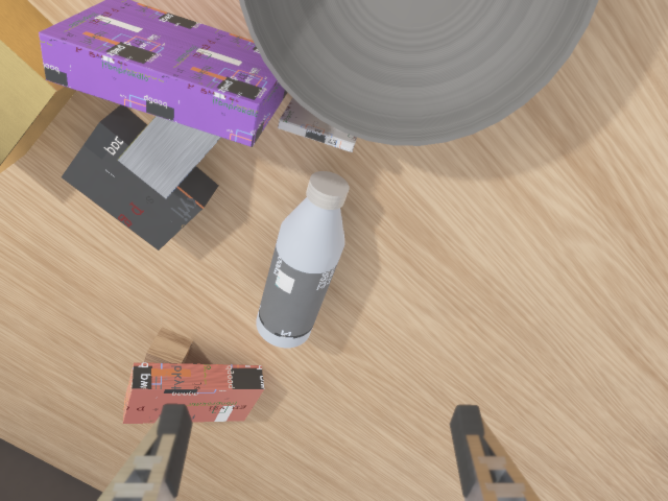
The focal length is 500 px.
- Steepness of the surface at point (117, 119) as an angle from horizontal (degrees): 90°
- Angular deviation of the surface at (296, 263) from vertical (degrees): 80°
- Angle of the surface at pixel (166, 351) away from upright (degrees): 0°
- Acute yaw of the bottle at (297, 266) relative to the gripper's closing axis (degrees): 76°
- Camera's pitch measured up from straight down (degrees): 41°
